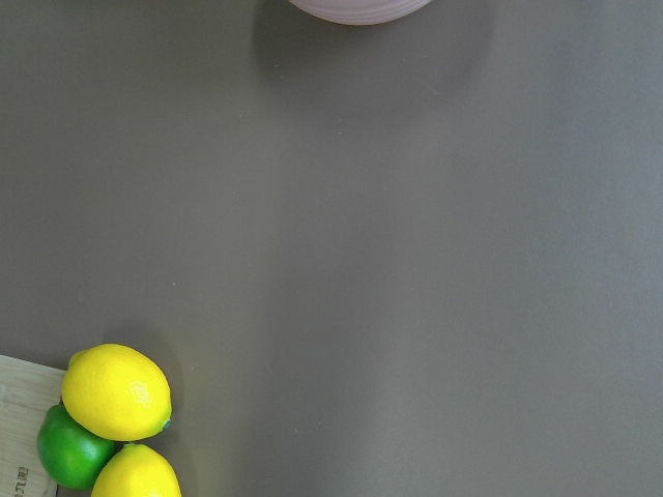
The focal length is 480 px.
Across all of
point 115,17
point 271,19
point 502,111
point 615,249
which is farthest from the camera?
point 115,17

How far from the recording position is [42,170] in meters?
0.46

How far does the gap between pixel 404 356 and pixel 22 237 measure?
37.0 cm

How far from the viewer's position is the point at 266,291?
395mm

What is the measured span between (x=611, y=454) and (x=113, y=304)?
408 millimetres

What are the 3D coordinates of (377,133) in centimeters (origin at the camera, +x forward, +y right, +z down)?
(38.9, 3.6, -9.3)

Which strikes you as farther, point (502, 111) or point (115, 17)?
point (115, 17)

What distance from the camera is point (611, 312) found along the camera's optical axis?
1.114ft

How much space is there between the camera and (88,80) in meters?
0.46

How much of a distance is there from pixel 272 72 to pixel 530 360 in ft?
1.02

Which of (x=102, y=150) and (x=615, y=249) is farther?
(x=102, y=150)

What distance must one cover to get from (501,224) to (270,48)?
24.6cm

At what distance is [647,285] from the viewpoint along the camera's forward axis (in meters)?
0.34

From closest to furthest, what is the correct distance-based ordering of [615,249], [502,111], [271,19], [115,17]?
[615,249] < [502,111] < [271,19] < [115,17]

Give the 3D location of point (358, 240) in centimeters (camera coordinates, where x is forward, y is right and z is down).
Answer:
(38.3, 2.1, -0.5)

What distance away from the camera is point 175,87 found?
1.424ft

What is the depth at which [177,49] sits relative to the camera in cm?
43.8

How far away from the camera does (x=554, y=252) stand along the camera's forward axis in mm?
352

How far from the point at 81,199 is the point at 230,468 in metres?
0.27

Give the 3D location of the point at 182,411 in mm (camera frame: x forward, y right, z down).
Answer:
(399, -125, 137)

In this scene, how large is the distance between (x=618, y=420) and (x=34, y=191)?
527mm

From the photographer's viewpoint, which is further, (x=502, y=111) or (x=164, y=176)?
(x=164, y=176)

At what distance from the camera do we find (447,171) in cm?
37.4
